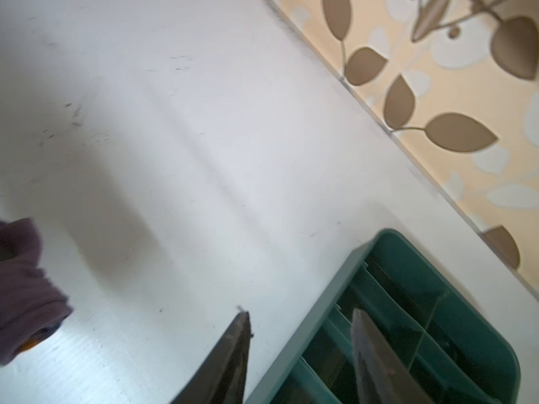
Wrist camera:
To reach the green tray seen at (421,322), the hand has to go right.
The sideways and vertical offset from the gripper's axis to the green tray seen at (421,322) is 6.2 in right and 7.1 in down.
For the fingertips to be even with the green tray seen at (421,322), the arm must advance 5.1 in.
